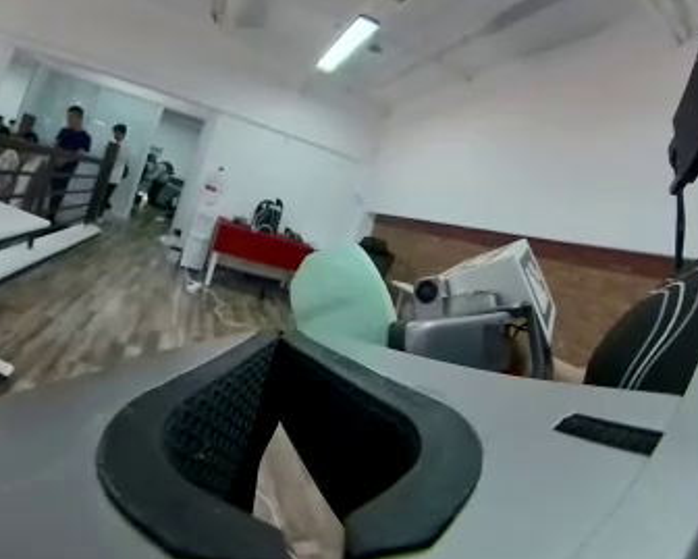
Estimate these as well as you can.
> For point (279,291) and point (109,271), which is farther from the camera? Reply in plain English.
Point (279,291) is further away.
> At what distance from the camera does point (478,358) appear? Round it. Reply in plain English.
It's roughly 16 cm from the lens.
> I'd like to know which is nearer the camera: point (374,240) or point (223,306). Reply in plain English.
I'd say point (223,306).
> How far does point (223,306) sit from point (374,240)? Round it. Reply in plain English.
I get 194 cm.
